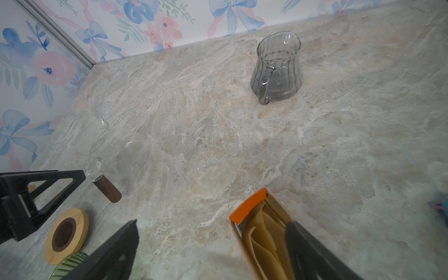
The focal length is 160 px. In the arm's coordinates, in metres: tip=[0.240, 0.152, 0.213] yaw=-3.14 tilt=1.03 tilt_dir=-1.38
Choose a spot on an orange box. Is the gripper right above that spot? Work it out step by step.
Orange box: at (247, 206)
Spot straight below the gripper: (234, 232)
Offset right in the picture ≈ 0.016 m
Offset up in the picture ≈ 0.025 m
Picture right, in the arm's axes = (cos(yaw), sin(yaw)) = (cos(-3.14), sin(-3.14)) = (-1.000, -0.002)
Picture up, in the arm's axes = (-sin(yaw), cos(yaw)) = (0.002, -1.000)
Move = offset right × picture right + offset up × picture up = 0.016 × (-1.000, -0.002) + 0.025 × (0.002, -1.000) = (-0.016, -0.025) m
Goal = tip + move = (0.240, 0.152) + (-0.016, -0.025) = (0.224, 0.127) m
Length of the move = √((-0.016)² + (-0.025)²) = 0.030 m
Lined up (within 0.02 m)? 0.030 ≥ 0.02, so no
